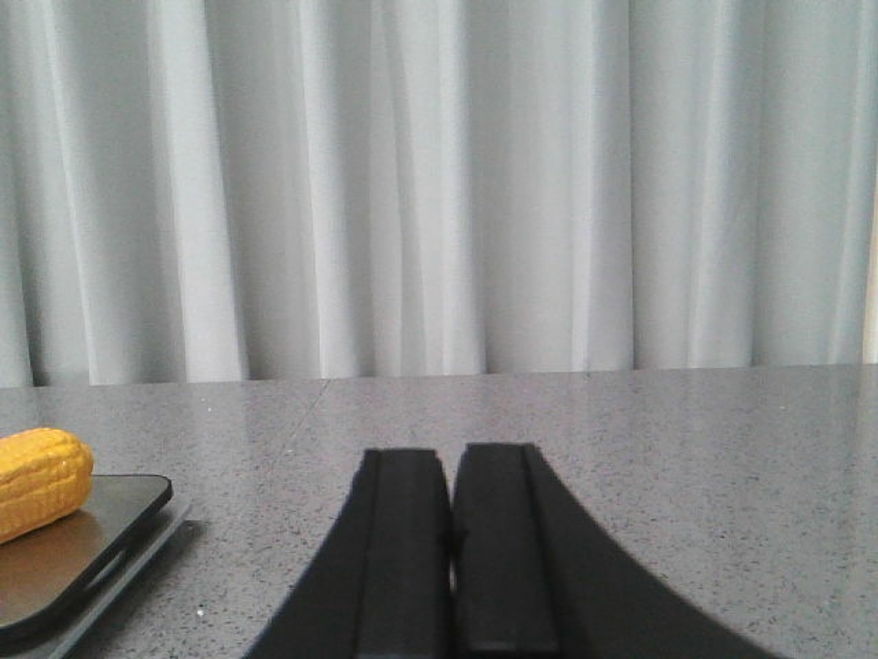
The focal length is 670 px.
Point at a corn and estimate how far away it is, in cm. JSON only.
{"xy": [41, 478], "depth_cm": 33.2}
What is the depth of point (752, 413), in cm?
57.9
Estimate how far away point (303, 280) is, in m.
0.753
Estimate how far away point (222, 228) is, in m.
0.712
